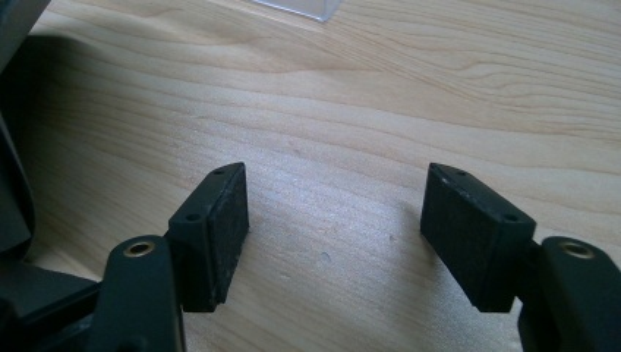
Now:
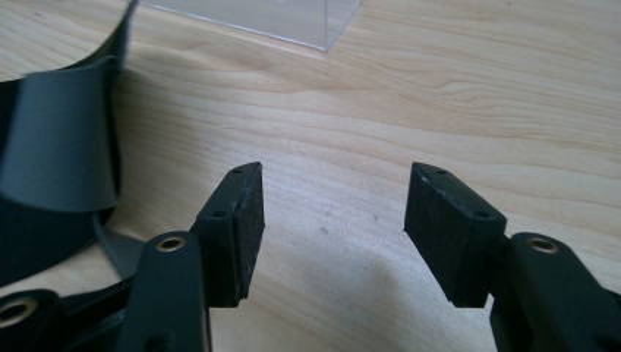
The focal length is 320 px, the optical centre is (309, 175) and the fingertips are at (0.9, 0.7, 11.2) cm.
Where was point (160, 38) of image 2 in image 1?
[118, 1]
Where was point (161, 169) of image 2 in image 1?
[114, 171]
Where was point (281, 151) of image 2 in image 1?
[270, 149]
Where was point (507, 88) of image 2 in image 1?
[544, 73]
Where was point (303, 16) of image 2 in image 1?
out of view
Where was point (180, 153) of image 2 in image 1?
[140, 150]
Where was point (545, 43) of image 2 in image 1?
[585, 18]
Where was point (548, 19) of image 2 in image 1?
out of view
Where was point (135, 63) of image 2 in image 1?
[84, 32]
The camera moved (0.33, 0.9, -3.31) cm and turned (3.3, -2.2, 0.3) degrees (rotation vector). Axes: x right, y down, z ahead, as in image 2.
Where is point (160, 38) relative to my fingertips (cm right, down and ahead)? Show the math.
Match in image 1: (118, 1)
Lens distortion: small
With the camera's turn undone = (118, 1) rotated by (-3.3, 2.2, -0.3) degrees = (139, 28)
Shift in x = 139 − 160 = -21 px
Pixels from centre = 139 − 309 = -170 px
Depth = (focal length × move right − pixels from centre × move ahead) ÷ shift = (320 × 0.33 − (-170) × (-3.31)) ÷ (-21) = (105.6 − 562.7) ÷ (-21) = -457.1 ÷ (-21) = 21.8 cm
Right of the camera ≈ -10.3 cm
Down from the camera ≈ -9.4 cm
From the fingertips = (right, down, depth) − fingertips = (-10.3, -9.4, 21.8) − (0.9, 0.7, 11.2) = (-11.2, -10.1, 10.6) cm
Between the fingers? no
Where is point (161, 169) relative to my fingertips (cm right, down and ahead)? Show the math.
Match in image 1: (114, 171)
Lens distortion: small
With the camera's turn undone = (114, 171) rotated by (-3.3, 2.2, -0.3) degrees = (130, 190)
Shift in x = 130 − 161 = -31 px
Pixels from centre = 130 − 309 = -179 px
Depth = (focal length × move right − pixels from centre × move ahead) ÷ shift = (320 × 0.33 − (-179) × (-3.31)) ÷ (-31) = (105.6 − 592.49) ÷ (-31) = -486.89 ÷ (-31) = 15.7 cm
Right of the camera = (x − centre x) × depth ÷ focal length = (161 − 309) × 15.7 ÷ 320 = -7.3 cm
Down from the camera = (y − centre y) × depth ÷ focal length = (169 − 175) × 15.7 ÷ 320 = -0.3 cm
From the fingertips = (right, down, depth) − fingertips = (-7.3, -0.3, 15.7) − (0.9, 0.7, 11.2) = (-8.2, -1.0, 4.5) cm
Between the fingers? no
